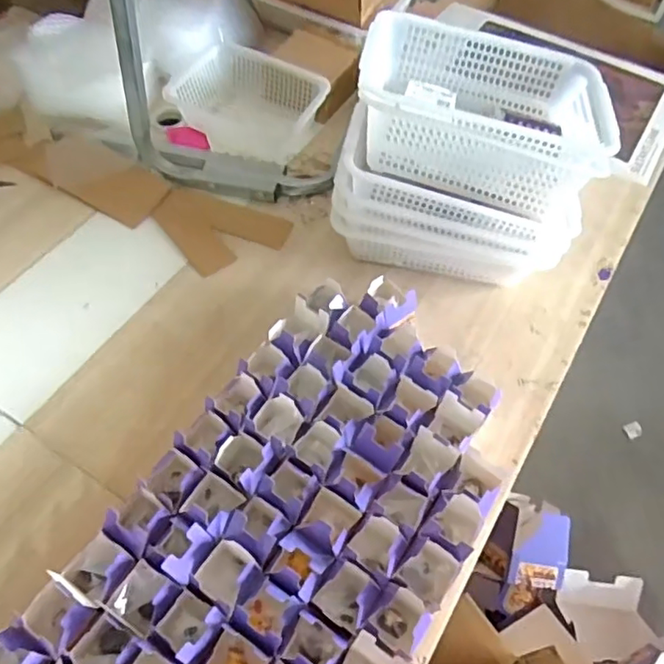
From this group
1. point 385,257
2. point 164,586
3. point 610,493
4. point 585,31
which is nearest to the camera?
point 164,586

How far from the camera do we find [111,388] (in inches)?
32.44

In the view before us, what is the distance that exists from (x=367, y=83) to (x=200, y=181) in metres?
0.407

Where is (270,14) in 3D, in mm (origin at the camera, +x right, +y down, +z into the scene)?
(-135, -699, 1288)

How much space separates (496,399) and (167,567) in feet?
1.450

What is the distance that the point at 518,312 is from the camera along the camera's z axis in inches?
37.27

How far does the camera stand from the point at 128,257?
0.967 metres

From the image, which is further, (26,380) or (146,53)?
(146,53)

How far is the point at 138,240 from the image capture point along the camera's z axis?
990 mm

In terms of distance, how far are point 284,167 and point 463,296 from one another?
1.322ft

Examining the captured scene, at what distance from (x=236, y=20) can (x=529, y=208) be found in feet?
2.693

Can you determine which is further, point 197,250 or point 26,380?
point 197,250

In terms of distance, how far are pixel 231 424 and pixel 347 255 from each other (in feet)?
1.293

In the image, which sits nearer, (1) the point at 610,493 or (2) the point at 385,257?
(2) the point at 385,257

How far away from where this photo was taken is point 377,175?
0.839m

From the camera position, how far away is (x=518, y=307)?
0.954 meters

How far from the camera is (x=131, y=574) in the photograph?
0.627 metres

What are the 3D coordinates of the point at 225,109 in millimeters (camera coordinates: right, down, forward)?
(-212, -444, 1171)

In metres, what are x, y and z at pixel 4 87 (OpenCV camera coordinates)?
(-0.692, -0.518, 1.238)

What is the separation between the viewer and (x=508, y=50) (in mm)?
939

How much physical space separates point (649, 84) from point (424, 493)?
2.965 feet

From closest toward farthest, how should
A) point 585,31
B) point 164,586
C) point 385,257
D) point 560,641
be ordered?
point 164,586
point 385,257
point 560,641
point 585,31

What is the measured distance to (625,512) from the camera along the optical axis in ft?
5.098
